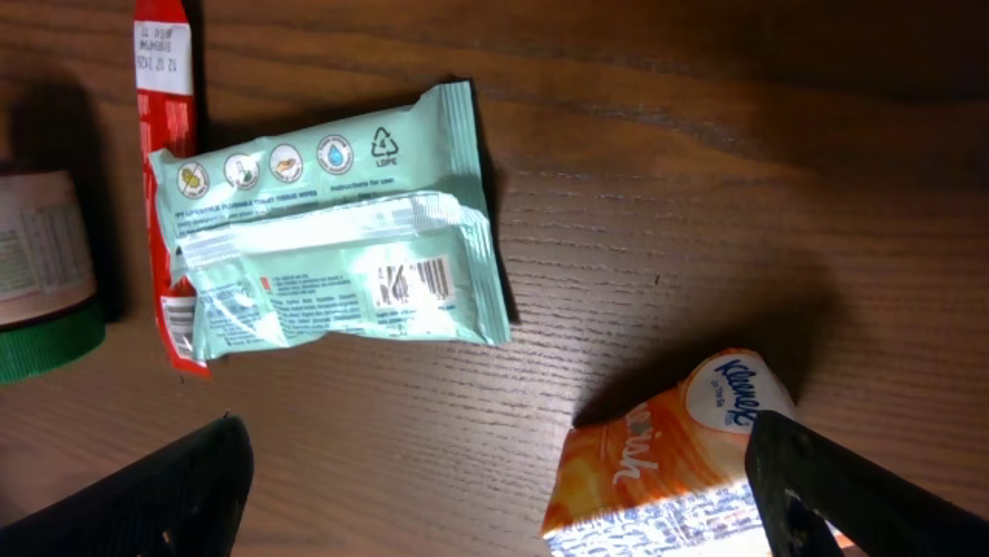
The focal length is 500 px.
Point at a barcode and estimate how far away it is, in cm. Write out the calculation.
Pixel: (418, 280)
Edges: (376, 285), (451, 278)
Size in pixels = √((451 - 376)² + (285 - 278)²) = 75 px
Actual size ≈ 2.6 cm
Depth = focal length · actual size / size in pixels = 500 · 2.6 / 75 = 17.3 cm
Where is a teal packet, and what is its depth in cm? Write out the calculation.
Pixel: (376, 268)
Edges: (340, 207), (346, 332)
Size in pixels = √((346 - 340)² + (332 - 207)²) = 125 px
Actual size ≈ 4.4 cm
Depth = focal length · actual size / size in pixels = 500 · 4.4 / 125 = 17.6 cm
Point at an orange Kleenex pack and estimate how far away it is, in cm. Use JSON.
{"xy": [651, 497], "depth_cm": 12.4}
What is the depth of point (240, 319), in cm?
19.1
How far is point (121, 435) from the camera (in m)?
0.27
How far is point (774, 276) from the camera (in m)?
0.15
